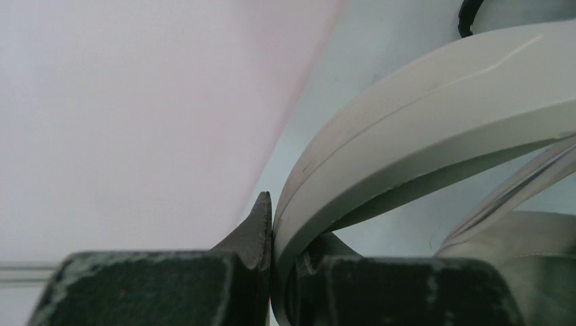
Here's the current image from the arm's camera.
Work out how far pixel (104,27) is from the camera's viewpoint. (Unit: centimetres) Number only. 42.8
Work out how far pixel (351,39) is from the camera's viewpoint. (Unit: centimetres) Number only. 53.9
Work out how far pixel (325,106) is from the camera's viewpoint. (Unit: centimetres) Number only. 55.2
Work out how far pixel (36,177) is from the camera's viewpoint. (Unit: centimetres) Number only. 47.9
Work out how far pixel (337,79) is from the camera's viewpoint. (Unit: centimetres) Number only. 54.5
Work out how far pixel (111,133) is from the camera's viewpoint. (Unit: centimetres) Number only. 50.0
